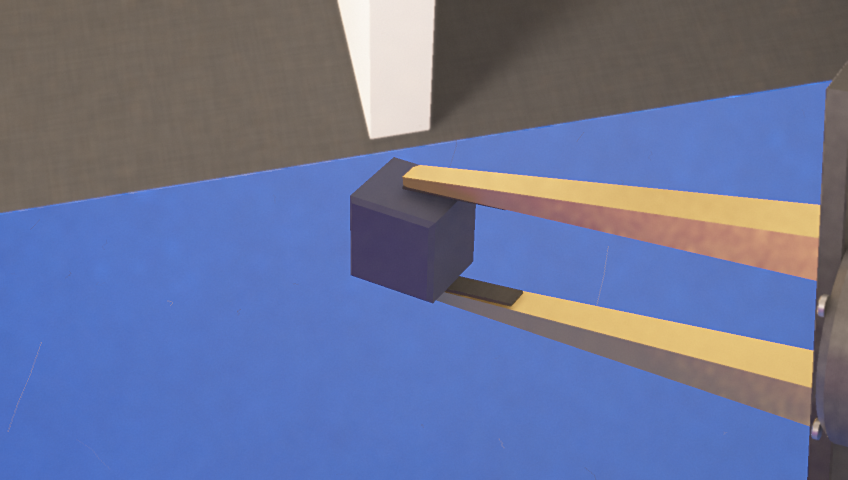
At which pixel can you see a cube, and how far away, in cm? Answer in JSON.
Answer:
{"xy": [408, 235], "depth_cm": 44.2}

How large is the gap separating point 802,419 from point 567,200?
77 millimetres

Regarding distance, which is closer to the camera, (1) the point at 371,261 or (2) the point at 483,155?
(1) the point at 371,261

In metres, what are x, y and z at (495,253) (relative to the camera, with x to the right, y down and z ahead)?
(0.024, 0.005, 0.586)

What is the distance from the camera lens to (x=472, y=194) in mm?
436

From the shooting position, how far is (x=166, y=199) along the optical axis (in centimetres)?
59.5

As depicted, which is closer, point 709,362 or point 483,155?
point 709,362

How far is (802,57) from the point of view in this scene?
5.812ft

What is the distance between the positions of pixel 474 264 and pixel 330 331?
0.055 m

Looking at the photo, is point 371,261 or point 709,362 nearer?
point 709,362

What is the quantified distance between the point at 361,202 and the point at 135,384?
146mm

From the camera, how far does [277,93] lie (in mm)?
1733

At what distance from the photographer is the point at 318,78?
1.744 metres

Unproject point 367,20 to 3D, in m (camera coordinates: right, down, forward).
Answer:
(-0.051, -0.199, 1.560)

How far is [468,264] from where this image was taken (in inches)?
18.34

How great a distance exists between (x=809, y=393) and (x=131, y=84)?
1.394 m

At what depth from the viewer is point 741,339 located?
429 mm

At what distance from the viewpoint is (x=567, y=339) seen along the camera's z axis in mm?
443
